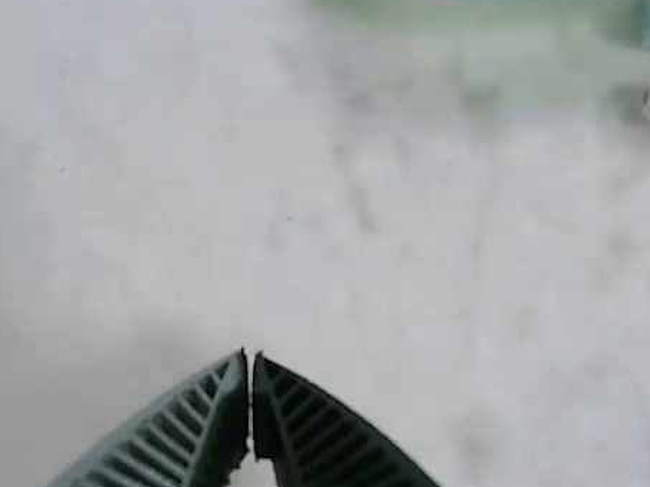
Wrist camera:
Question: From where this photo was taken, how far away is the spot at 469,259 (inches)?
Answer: 7

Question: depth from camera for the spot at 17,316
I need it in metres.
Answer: 0.17

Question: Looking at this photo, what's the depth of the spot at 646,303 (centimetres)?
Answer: 16

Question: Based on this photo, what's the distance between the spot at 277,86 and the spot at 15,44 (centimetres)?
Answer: 9

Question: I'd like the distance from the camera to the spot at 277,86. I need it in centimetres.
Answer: 19

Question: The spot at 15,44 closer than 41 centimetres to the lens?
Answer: yes

